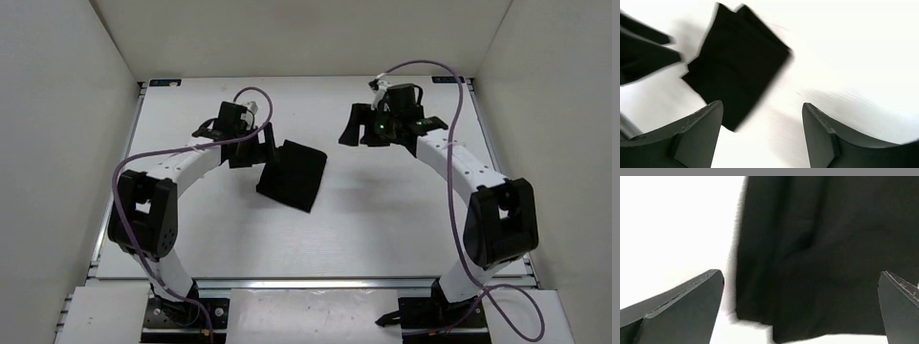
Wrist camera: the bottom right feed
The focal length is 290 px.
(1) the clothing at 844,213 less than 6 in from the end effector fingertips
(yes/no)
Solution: yes
